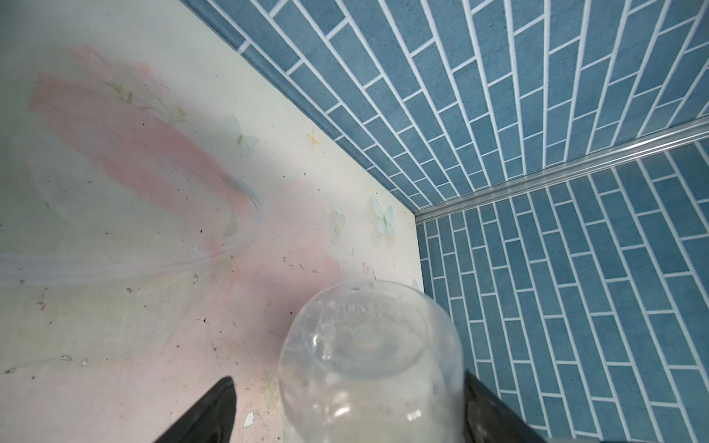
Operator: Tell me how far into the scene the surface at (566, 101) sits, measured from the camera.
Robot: 45.0 centimeters
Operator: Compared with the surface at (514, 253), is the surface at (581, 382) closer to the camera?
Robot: yes
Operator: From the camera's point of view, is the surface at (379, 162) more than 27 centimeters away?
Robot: yes
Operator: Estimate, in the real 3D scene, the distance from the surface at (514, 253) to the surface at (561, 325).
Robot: 18.2 centimeters
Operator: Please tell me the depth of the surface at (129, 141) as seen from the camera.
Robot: 21.0 centimeters
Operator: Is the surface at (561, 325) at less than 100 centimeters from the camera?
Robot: yes
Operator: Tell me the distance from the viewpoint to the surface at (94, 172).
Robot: 18.7 centimeters
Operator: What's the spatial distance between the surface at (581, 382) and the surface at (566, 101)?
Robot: 53.5 centimeters
